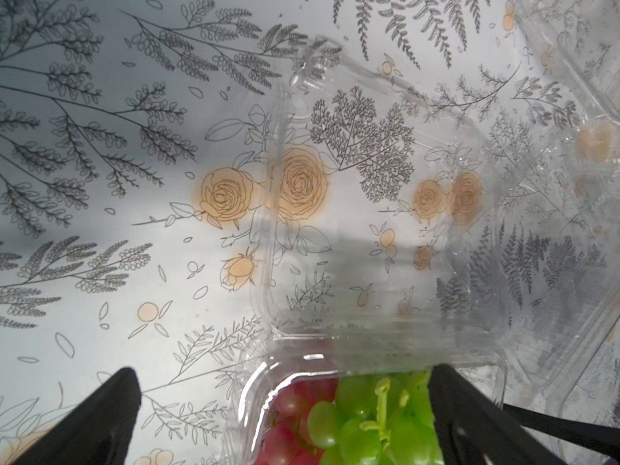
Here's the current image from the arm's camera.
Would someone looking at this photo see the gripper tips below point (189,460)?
nope
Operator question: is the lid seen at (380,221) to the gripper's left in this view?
nope
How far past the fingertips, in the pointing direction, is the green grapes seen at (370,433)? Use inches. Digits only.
0.5
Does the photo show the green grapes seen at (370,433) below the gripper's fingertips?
yep
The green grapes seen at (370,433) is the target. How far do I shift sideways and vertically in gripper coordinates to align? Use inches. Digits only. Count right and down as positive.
(+1.6, +2.1)
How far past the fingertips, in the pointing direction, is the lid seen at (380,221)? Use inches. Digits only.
4.5
